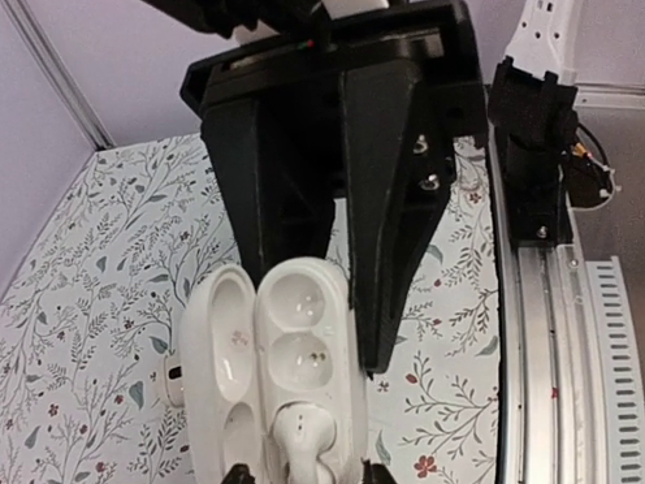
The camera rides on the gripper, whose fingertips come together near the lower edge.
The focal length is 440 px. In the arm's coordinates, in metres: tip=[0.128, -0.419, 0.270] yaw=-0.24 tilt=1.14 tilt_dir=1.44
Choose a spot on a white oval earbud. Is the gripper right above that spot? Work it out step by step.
White oval earbud: at (303, 426)
Where the gripper would land: (308, 481)
Gap right in the image ~ 0.000 m
Gap up in the image ~ 0.011 m
Image right, in the arm's axes = (cos(yaw), sin(yaw)) = (cos(-0.24), sin(-0.24)) = (0.971, -0.238)
Image up, in the arm's axes = (-sin(yaw), cos(yaw)) = (0.238, 0.971)
Move = gap right * image right + gap up * image up = 0.000 * (0.971, -0.238) + 0.011 * (0.238, 0.971) = (0.003, 0.011) m
Target = tip + move = (0.128, -0.419) + (0.003, 0.011) = (0.131, -0.408) m
Length of the move = sqrt(0.003**2 + 0.011**2) = 0.011 m
Lined up (within 0.02 m)? 0.011 < 0.02, so yes
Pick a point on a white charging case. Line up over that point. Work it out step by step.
White charging case: at (272, 350)
Where the gripper would land: (308, 481)
Gap right in the image ~ -0.006 m
Gap up in the image ~ 0.030 m
Image right, in the arm's axes = (cos(yaw), sin(yaw)) = (cos(-0.24), sin(-0.24)) = (0.971, -0.238)
Image up, in the arm's axes = (-sin(yaw), cos(yaw)) = (0.238, 0.971)
Move = gap right * image right + gap up * image up = -0.006 * (0.971, -0.238) + 0.030 * (0.238, 0.971) = (0.001, 0.031) m
Target = tip + move = (0.128, -0.419) + (0.001, 0.031) = (0.129, -0.388) m
Length of the move = sqrt(0.001**2 + 0.031**2) = 0.031 m
Lined up before the move (within 0.02 m)? 0.031 >= 0.02, so no
